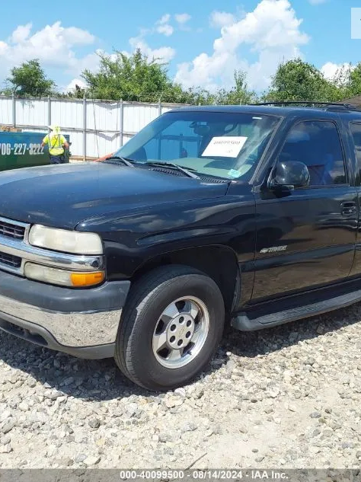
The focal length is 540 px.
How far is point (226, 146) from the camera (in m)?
4.297
